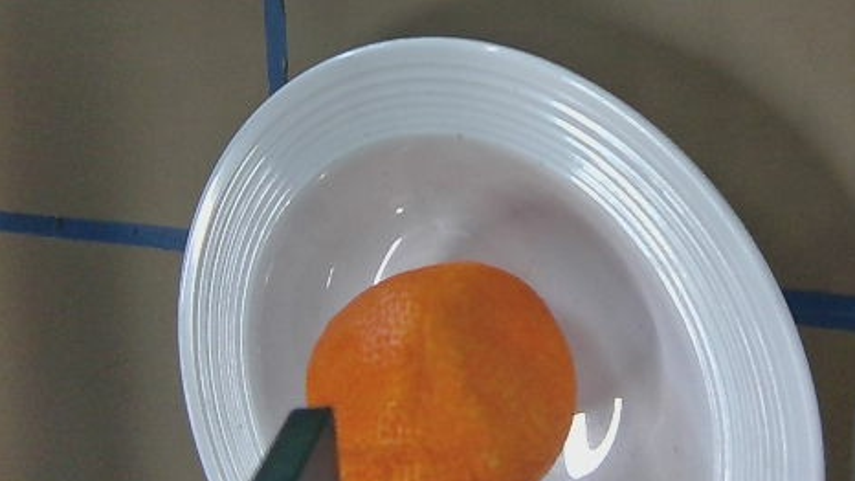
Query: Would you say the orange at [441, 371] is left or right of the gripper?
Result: left
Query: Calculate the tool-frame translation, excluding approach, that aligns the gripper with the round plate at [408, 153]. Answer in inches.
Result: 2.0 inches to the left; 1.3 inches up
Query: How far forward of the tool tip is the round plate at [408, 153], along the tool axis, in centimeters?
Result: 10.9 centimeters
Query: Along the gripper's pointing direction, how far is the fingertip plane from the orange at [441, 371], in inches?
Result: 2.4 inches
